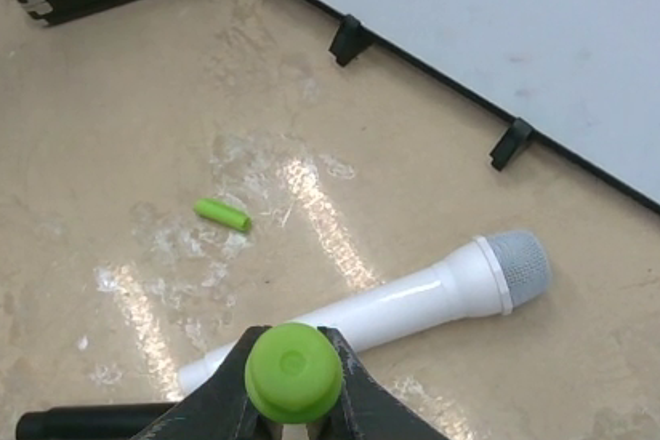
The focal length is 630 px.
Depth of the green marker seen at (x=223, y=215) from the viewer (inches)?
17.6
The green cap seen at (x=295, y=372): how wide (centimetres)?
1.4
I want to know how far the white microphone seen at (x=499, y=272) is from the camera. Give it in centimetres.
35.5
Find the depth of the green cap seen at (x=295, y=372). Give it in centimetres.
9.1
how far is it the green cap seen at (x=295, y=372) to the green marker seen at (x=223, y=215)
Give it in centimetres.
36.4
